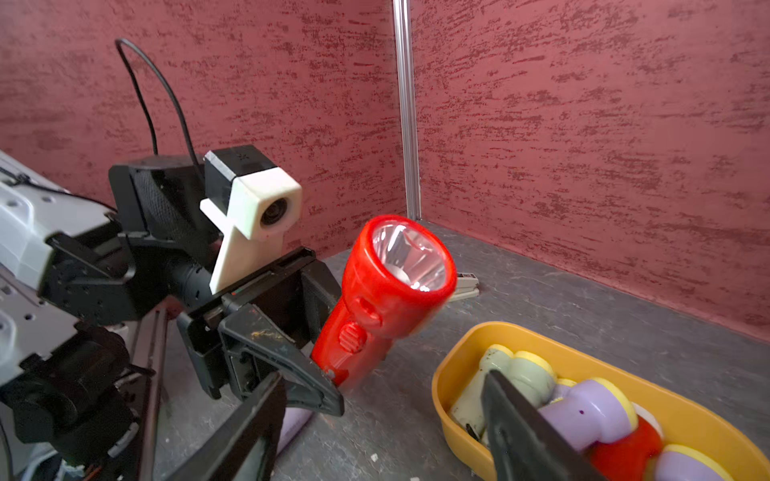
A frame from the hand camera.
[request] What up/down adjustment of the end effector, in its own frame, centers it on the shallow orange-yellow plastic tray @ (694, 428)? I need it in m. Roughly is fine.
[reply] The gripper should go 0.17 metres down.
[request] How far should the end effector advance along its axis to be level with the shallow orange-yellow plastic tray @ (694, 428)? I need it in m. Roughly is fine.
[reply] Estimated 0.09 metres.
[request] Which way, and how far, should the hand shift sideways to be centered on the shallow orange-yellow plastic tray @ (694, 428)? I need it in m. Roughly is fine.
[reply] About 0.29 metres right.
